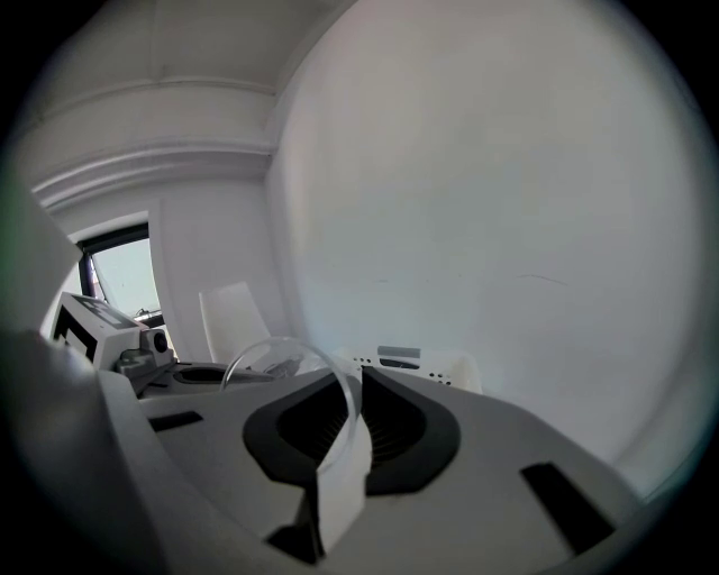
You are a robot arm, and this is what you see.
dist the surface at (479, 243) to the surface at (456, 227)?
(A) 5.3 inches
(B) 2.5 inches
B
Work out which of the surface at (327, 350) and the surface at (328, 166) is closer to the camera.
(A) the surface at (327, 350)
(B) the surface at (328, 166)
B
Is the surface at (479, 243) in excess of 6 inches from the lens?
(A) No
(B) Yes
B
Which is nearer in depth, the surface at (311, 274) or the surface at (276, 309)?
(A) the surface at (311, 274)
(B) the surface at (276, 309)
A
How far back from the lens is the surface at (482, 242)?
(A) 12.8 inches
(B) 7.5 inches
A
Tell me the distance from the viewpoint to the surface at (456, 227).
(A) 20.5 inches
(B) 14.1 inches
B
